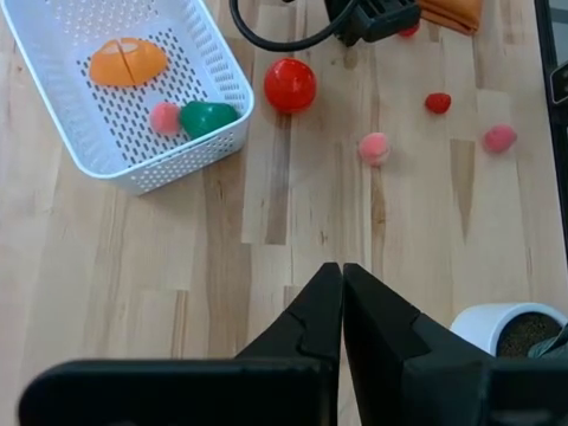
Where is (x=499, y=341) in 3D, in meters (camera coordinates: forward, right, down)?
(0.305, 0.180, 0.107)

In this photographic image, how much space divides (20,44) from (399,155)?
1.173 feet

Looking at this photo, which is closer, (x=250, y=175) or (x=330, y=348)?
(x=330, y=348)

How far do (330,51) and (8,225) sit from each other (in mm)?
372

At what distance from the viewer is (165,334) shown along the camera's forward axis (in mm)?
357

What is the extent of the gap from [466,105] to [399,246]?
19.4 centimetres

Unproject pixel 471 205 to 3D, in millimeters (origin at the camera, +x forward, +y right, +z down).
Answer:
(412, 209, -9)

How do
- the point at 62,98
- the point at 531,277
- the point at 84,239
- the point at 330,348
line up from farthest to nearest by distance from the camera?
the point at 531,277 > the point at 84,239 > the point at 62,98 > the point at 330,348

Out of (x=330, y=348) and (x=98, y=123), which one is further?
(x=98, y=123)

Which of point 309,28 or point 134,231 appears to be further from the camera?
point 309,28

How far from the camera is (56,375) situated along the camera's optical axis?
0.04m

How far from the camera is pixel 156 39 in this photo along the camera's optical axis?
422 mm

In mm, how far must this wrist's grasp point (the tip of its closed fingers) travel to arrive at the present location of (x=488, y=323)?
270

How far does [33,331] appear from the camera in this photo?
1.144ft

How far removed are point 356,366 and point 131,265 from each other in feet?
1.06

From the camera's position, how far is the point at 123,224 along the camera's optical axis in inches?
14.82

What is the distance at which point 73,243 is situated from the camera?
36.9cm

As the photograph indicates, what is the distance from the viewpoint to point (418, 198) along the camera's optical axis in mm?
408

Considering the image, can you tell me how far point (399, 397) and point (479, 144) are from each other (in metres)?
0.44

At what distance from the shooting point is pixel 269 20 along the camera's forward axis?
44.3cm

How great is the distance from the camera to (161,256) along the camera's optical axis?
372 millimetres

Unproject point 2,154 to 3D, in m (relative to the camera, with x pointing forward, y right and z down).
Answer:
(0.382, -0.266, -0.056)

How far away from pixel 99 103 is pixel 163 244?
159mm

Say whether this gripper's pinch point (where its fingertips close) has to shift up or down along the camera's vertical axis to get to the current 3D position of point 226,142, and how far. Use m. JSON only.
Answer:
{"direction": "up", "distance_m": 0.084}

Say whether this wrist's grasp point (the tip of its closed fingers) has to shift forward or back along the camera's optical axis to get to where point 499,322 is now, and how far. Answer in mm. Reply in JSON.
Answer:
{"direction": "forward", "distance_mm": 195}

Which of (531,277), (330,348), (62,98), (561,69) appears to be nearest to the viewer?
(330,348)

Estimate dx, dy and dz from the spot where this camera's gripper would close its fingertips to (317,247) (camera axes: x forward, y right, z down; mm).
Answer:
(279, 16, 15)
